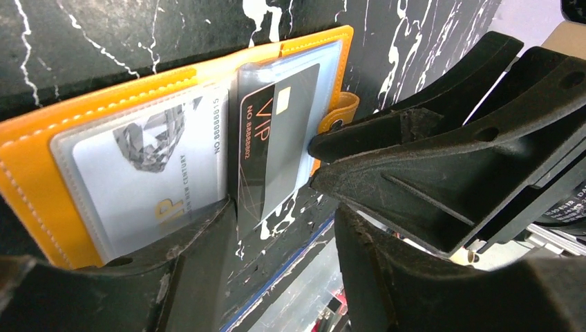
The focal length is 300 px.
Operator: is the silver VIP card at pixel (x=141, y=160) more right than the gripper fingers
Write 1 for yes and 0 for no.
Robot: 0
